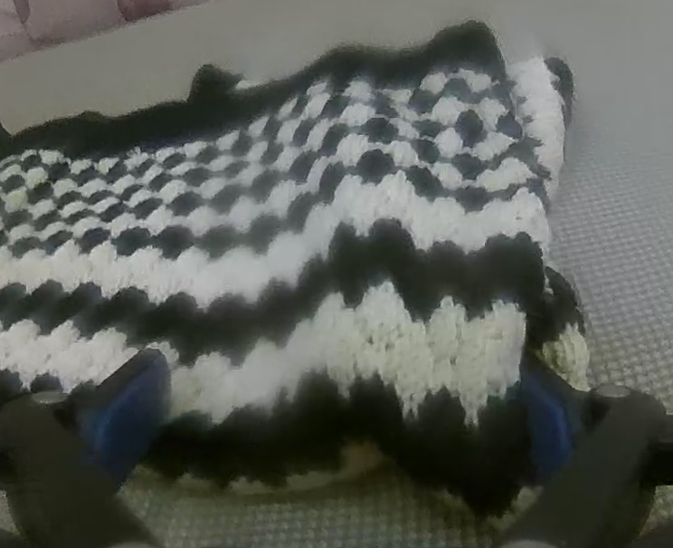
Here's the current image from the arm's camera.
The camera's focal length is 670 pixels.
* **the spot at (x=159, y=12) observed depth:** 25.3in
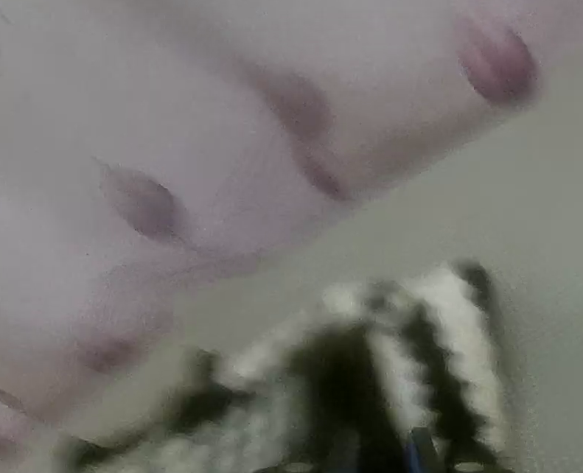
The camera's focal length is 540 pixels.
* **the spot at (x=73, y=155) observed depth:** 16.8in
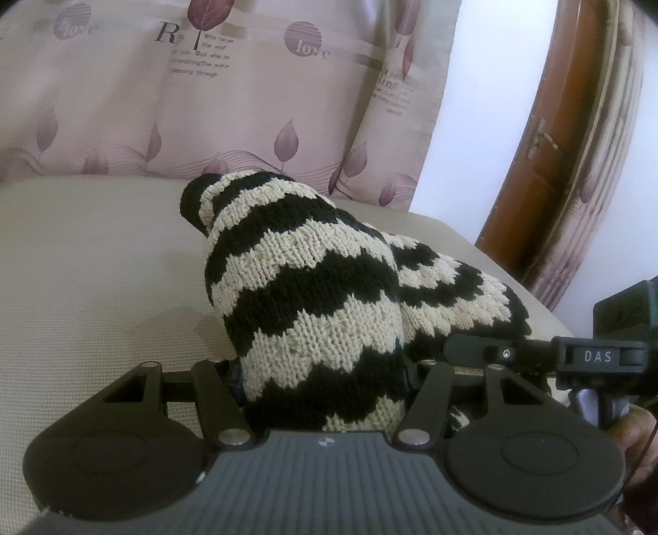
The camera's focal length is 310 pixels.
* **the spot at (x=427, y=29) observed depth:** 20.9in
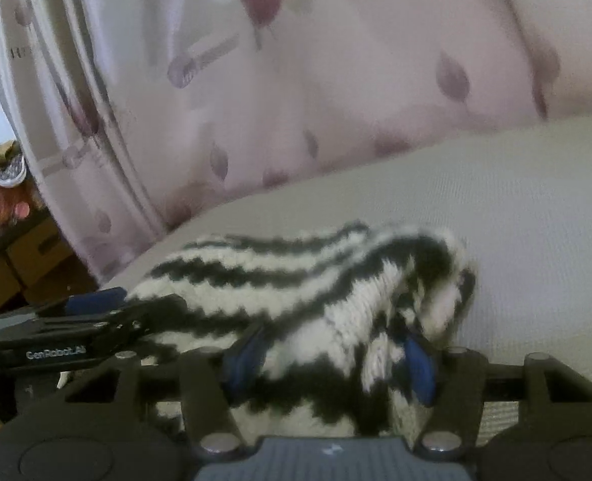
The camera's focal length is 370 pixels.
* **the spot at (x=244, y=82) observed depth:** 26.8in
